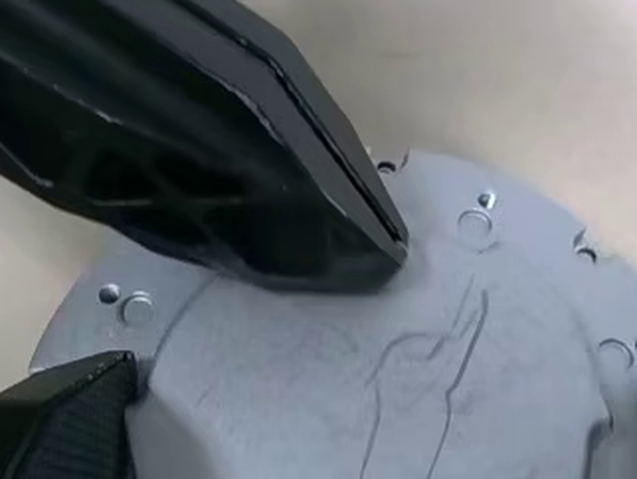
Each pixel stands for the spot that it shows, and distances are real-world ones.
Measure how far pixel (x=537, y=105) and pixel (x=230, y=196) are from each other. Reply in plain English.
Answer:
My estimate is 9.6cm.
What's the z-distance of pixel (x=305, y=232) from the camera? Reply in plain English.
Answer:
9.6cm from the camera.
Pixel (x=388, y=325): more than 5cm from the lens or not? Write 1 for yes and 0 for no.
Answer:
1
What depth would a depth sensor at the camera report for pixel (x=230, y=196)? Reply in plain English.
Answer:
Roughly 9.0cm.
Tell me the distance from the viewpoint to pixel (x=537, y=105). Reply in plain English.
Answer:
I'd estimate 16.5cm.
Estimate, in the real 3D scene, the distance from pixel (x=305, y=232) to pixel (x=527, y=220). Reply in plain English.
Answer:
They're about 3.4cm apart.
